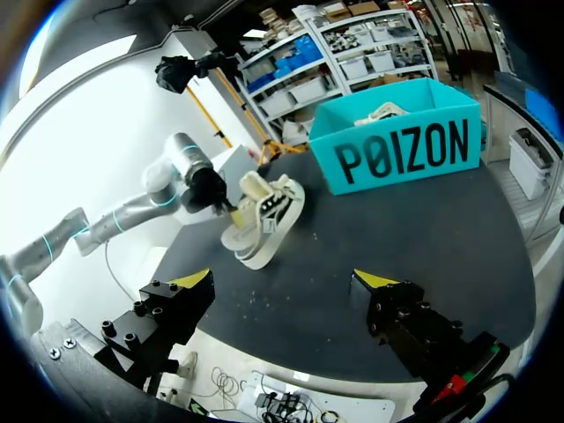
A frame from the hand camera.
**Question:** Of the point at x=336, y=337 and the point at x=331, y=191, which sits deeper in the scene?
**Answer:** The point at x=331, y=191 is further.

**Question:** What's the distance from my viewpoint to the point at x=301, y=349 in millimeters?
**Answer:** Depth: 232 millimeters.

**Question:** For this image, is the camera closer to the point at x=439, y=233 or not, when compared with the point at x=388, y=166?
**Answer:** yes

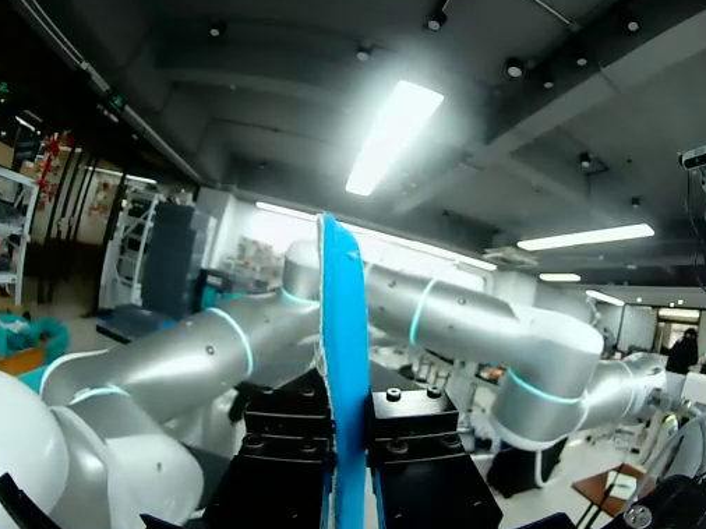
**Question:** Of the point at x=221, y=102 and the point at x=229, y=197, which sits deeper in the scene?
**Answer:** The point at x=229, y=197 is further.

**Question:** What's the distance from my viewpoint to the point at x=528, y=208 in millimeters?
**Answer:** Depth: 3398 millimeters.

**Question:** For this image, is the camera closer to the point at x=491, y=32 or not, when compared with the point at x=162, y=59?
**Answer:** yes

